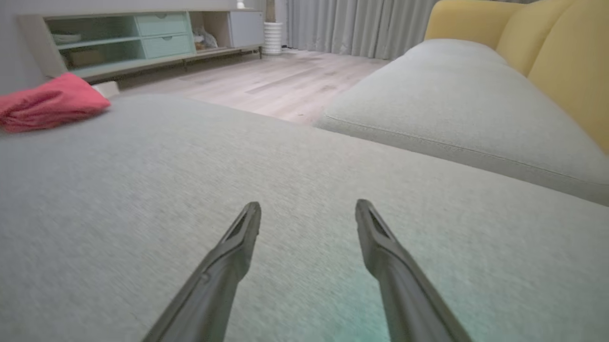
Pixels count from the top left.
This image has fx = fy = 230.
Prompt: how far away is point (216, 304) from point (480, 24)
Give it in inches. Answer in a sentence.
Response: The distance of point (480, 24) from point (216, 304) is about 109.7 inches.

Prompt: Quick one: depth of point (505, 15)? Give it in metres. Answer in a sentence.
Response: From where the picture was taken, point (505, 15) is about 1.794 metres away.

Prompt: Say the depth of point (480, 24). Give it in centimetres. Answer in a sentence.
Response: Measured from the camera, point (480, 24) is 190.8 centimetres away.

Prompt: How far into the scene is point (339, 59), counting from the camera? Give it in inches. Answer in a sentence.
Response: Point (339, 59) lies at roughly 118.5 inches from the camera.

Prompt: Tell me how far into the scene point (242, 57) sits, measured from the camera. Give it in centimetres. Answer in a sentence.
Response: Relative to the camera, point (242, 57) sits at a depth of 293.4 centimetres.

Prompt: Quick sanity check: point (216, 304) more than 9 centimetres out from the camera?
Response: no

